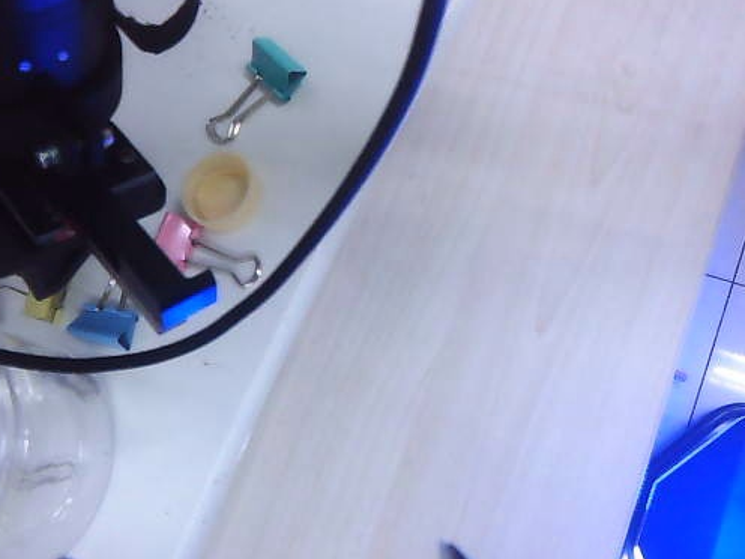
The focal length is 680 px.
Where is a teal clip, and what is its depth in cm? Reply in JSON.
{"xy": [269, 78], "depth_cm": 30.3}
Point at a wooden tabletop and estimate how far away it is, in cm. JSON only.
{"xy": [508, 236], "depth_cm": 32.5}
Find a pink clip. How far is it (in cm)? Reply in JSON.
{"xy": [180, 241], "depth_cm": 29.1}
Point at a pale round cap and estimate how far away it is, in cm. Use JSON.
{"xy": [224, 191], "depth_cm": 29.5}
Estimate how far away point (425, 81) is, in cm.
35.6
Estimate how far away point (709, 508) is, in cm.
88.9
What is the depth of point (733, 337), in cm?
99.2
